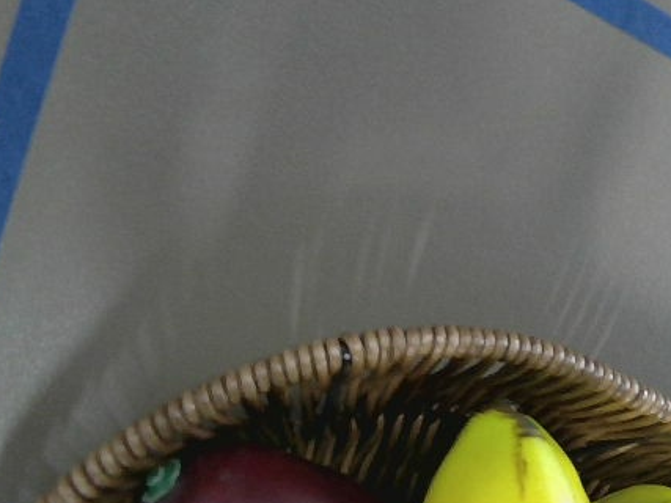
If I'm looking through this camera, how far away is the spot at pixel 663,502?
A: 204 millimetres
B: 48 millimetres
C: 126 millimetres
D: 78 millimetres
A
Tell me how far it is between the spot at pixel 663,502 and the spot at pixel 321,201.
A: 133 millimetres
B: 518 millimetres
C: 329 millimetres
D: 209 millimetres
A
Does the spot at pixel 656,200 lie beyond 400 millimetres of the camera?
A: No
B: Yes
A
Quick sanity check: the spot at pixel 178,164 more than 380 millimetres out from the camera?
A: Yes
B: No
B
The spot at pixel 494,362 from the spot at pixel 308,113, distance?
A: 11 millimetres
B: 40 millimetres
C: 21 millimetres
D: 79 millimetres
D
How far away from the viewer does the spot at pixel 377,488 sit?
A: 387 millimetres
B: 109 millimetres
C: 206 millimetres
C
